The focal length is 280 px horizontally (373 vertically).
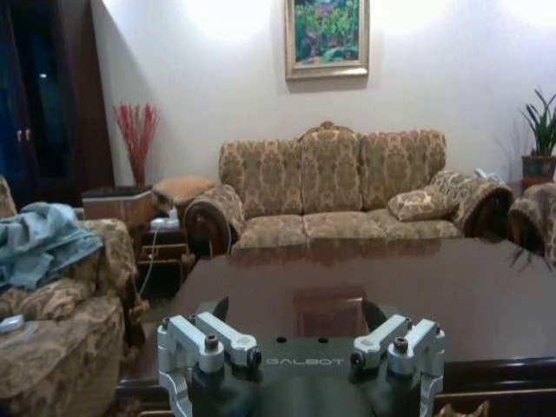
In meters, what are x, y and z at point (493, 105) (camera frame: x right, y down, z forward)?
(2.079, -0.764, 2.737)

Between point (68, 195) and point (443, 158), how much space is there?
3.370m

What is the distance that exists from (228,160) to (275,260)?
1.273 m

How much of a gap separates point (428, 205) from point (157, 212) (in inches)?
86.19

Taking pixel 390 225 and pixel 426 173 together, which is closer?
pixel 390 225

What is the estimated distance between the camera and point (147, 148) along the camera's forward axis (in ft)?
9.041

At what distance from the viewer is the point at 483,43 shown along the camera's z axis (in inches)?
104.63

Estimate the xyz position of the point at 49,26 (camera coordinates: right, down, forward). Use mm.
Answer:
(-1905, -1131, 2323)

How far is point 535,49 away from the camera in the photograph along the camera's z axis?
8.724 feet

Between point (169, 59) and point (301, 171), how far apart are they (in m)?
1.516

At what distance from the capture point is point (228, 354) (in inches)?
7.42

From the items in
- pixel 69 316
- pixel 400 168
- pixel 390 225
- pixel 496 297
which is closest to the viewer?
pixel 496 297

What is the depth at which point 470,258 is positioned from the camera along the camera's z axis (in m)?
1.350

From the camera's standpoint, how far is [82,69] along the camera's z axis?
8.242 feet

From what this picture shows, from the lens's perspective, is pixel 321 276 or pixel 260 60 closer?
pixel 321 276

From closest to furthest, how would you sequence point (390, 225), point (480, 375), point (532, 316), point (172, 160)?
1. point (480, 375)
2. point (532, 316)
3. point (390, 225)
4. point (172, 160)

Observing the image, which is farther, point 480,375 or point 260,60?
point 260,60

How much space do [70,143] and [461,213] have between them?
10.462 feet

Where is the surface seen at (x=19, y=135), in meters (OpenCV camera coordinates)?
(-2.269, -0.482, 2.451)

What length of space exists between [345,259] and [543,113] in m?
2.709

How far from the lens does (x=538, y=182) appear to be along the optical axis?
2518mm

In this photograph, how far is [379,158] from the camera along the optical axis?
8.217 feet

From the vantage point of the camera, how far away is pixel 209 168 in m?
2.869
